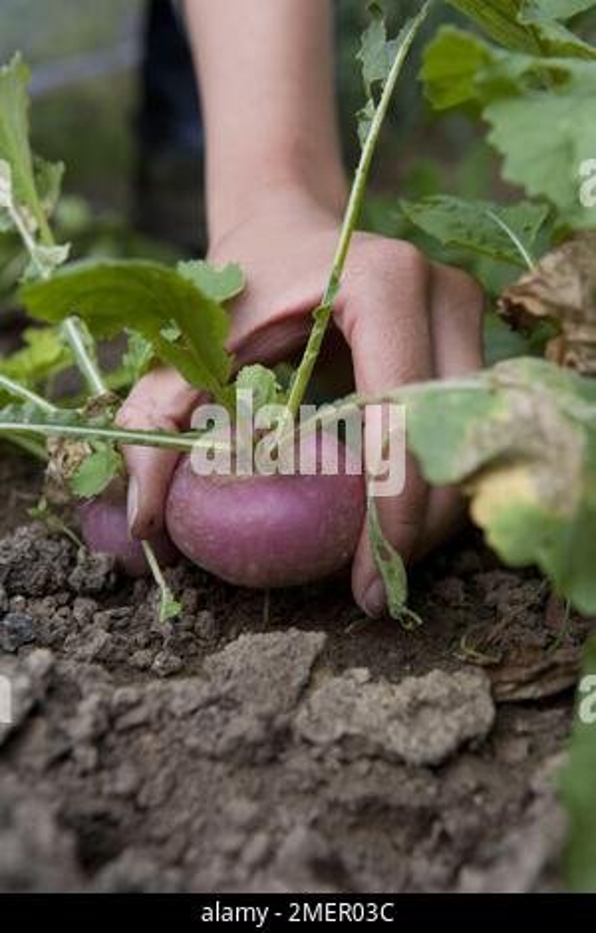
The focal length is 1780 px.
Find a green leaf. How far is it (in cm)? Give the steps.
Location: (142, 312)
Opposite edges: (24, 286), (229, 358)
Apparent size = sqrt((229 - 24)^2 + (358 - 286)^2) = 217 px
Actual size: about 5.6 cm
Distance from the camera = focal length * actual size / apparent size = 1780 * 5.6 / 217 = 45.9 cm
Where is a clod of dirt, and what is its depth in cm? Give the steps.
Location: (400, 715)
Opposite edges: (297, 719), (493, 711)
Apparent size = sqrt((493 - 297)^2 + (719 - 711)^2) = 196 px
Actual size: about 5.0 cm
Distance from the camera = focal length * actual size / apparent size = 1780 * 5.0 / 196 = 45.4 cm
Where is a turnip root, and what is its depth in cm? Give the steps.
Location: (269, 521)
Opposite edges: (167, 529), (364, 515)
Apparent size = sqrt((364 - 167)^2 + (529 - 515)^2) = 197 px
Actual size: about 5.5 cm
Distance from the camera = focal length * actual size / apparent size = 1780 * 5.5 / 197 = 49.7 cm
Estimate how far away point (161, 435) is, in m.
0.494
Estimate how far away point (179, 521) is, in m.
0.503
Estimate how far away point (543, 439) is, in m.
0.410
